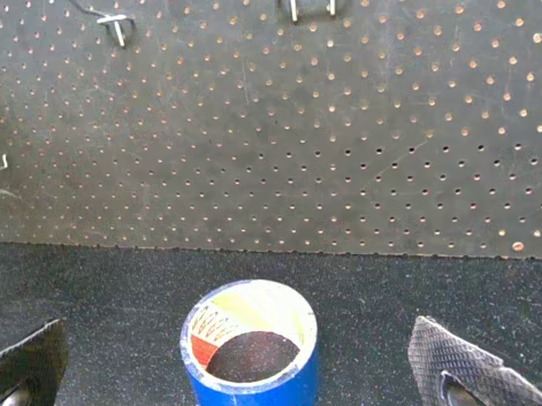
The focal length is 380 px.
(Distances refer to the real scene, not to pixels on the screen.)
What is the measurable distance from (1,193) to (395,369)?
1.514ft

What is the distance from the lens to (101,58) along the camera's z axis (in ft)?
1.124

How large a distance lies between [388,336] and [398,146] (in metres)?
0.154

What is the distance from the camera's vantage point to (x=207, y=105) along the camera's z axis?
34.3 centimetres

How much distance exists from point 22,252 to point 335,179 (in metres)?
0.385

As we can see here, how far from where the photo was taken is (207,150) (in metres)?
0.362

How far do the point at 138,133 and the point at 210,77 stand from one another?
9.5 centimetres

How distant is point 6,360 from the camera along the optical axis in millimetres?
69

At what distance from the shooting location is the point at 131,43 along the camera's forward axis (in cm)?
33.2

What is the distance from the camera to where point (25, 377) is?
0.074 metres

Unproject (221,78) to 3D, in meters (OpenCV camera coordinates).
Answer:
(-0.044, -0.110, 0.331)

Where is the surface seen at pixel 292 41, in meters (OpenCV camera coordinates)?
(0.017, -0.131, 0.309)

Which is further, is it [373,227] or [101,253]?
[101,253]

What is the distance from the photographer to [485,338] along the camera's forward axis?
0.915 ft

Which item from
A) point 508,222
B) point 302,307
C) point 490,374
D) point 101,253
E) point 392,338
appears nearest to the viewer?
point 490,374

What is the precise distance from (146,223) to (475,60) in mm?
338

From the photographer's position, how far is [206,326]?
0.260 meters

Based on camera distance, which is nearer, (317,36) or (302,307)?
(302,307)

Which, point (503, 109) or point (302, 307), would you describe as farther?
point (503, 109)

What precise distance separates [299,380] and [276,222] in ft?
0.612

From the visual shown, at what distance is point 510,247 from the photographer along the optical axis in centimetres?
34.8

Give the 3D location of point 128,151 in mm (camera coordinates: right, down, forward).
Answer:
(-147, -53, 377)

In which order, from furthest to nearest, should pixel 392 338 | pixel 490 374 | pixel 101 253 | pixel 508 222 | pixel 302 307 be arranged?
pixel 101 253 → pixel 508 222 → pixel 392 338 → pixel 302 307 → pixel 490 374
